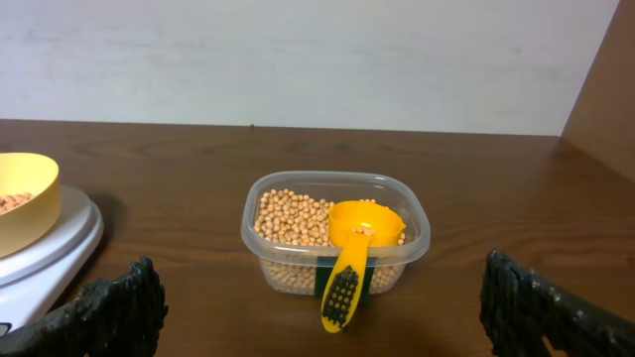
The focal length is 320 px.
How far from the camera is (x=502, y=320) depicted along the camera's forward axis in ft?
0.259

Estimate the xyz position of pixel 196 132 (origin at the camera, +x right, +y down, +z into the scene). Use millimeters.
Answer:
(-209, -79, 574)

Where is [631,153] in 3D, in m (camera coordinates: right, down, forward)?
(0.536, -0.040, 0.540)

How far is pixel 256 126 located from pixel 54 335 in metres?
0.565

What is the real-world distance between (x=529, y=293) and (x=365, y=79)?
552mm

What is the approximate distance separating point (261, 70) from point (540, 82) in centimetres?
53.1

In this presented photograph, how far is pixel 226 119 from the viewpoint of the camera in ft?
1.966

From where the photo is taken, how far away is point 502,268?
0.269 feet

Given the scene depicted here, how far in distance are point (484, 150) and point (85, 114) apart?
729 millimetres

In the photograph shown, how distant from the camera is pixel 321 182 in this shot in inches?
13.03

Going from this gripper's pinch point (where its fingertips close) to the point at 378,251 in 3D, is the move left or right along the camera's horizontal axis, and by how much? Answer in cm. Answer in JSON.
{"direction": "right", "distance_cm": 4.9}

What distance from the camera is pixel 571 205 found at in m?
0.453

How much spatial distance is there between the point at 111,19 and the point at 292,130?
33.7 centimetres

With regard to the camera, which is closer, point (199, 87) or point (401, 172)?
point (401, 172)

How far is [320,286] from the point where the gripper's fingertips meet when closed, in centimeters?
18.5

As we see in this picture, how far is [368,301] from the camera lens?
28.8 cm

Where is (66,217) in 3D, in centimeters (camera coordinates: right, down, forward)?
(-23.6, 3.9, 30.5)

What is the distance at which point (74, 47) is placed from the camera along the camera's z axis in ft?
1.700

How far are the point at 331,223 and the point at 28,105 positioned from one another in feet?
2.004

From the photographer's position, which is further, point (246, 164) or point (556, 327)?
point (246, 164)

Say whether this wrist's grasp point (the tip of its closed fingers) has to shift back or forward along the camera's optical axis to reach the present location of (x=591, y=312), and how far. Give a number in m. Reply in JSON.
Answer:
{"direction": "back", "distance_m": 0.036}

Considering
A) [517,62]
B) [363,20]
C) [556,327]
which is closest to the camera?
[556,327]

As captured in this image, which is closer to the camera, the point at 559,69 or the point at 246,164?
the point at 246,164

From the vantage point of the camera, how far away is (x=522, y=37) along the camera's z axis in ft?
1.873

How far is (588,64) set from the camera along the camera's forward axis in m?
0.606

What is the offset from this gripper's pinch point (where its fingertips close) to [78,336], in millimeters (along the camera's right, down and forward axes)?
(-49, -1, -28)

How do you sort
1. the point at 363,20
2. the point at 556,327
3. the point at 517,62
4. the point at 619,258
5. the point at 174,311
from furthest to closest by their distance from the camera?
1. the point at 517,62
2. the point at 363,20
3. the point at 619,258
4. the point at 174,311
5. the point at 556,327
